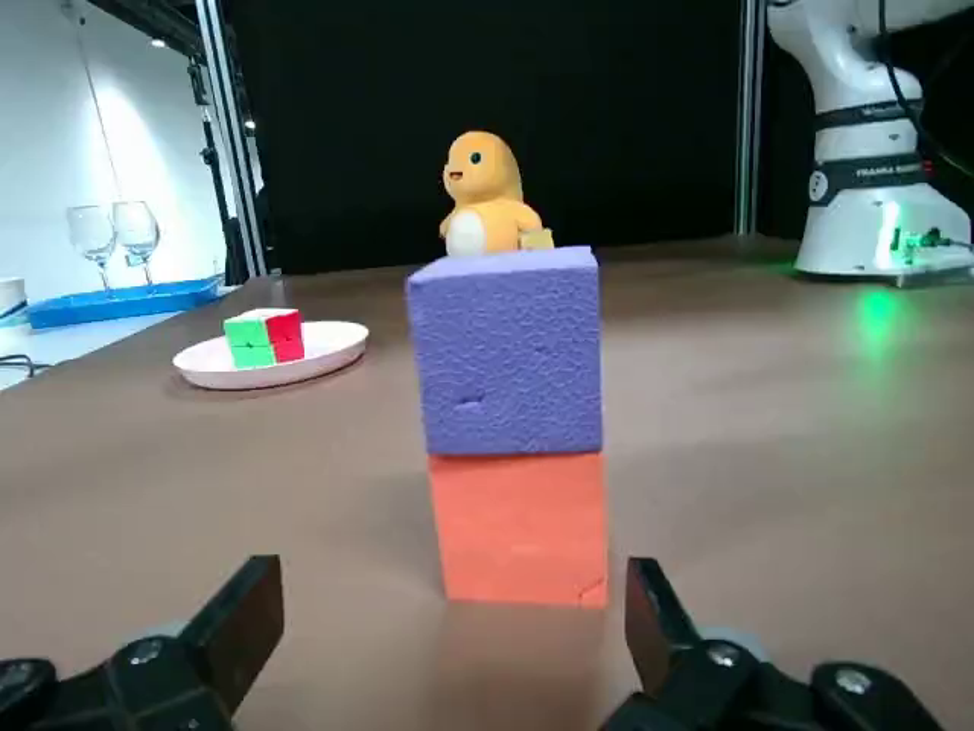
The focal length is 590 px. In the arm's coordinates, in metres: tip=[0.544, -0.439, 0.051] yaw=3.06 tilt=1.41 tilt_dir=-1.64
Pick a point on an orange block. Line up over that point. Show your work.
Orange block: at (519, 518)
Spot straight below the gripper: (479, 721)
Gap right in the image ≈ 0.016 m
Gap up in the image ≈ 0.050 m
Image right, in the arm's axes = (cos(yaw), sin(yaw)) = (cos(3.06), sin(3.06)) = (-0.997, 0.082)
Image up, in the arm's axes = (-sin(yaw), cos(yaw)) = (-0.082, -0.997)
Move = gap right × image right + gap up × image up = 0.016 × (-0.997, 0.082) + 0.050 × (-0.082, -0.997) = (-0.020, -0.049) m
Goal = tip + move = (0.544, -0.439) + (-0.020, -0.049) = (0.524, -0.488) m
Distance to move = √((-0.020)² + (-0.049)²) = 0.053 m
Lined up to begin with (within 0.02 m)? 0.053 ≥ 0.02, so no
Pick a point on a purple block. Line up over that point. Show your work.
Purple block: at (506, 323)
Spot straight below the gripper: (479, 721)
Gap right in the image ≈ 0.018 m
Gap up in the image ≈ 0.047 m
Image right, in the arm's axes = (cos(yaw), sin(yaw)) = (cos(3.06), sin(3.06)) = (-0.997, 0.082)
Image up, in the arm's axes = (-sin(yaw), cos(yaw)) = (-0.082, -0.997)
Move = gap right × image right + gap up × image up = 0.018 × (-0.997, 0.082) + 0.047 × (-0.082, -0.997) = (-0.022, -0.045) m
Goal = tip + move = (0.544, -0.439) + (-0.022, -0.045) = (0.522, -0.484) m
Distance to move = √((-0.022)² + (-0.045)²) = 0.050 m
Lined up to begin with (within 0.02 m)? 0.050 ≥ 0.02, so no
